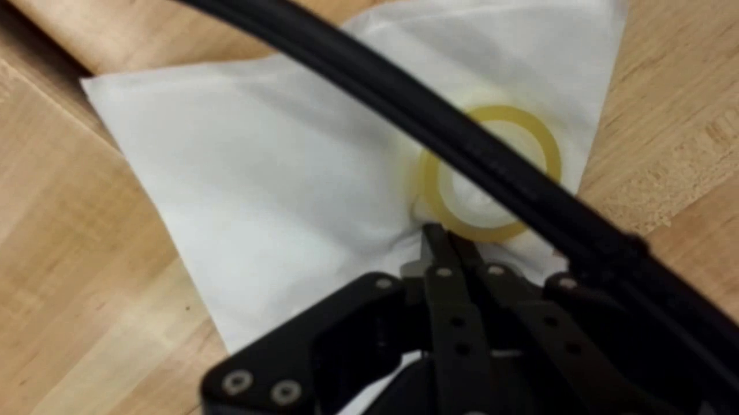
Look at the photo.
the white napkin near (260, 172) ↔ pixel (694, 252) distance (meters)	0.178
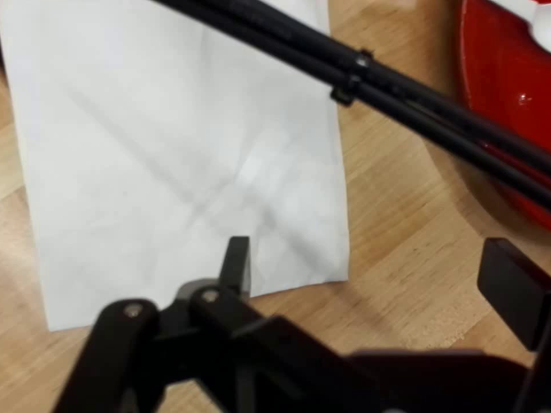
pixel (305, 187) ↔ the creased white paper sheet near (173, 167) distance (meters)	0.075
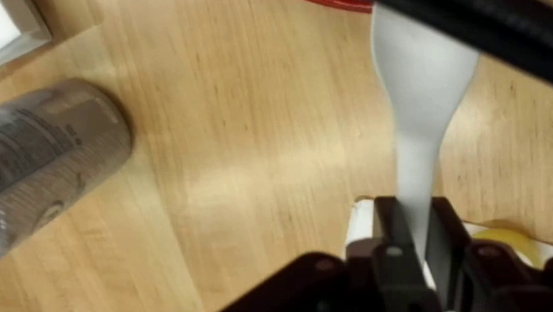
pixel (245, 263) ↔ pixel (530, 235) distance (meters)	0.183
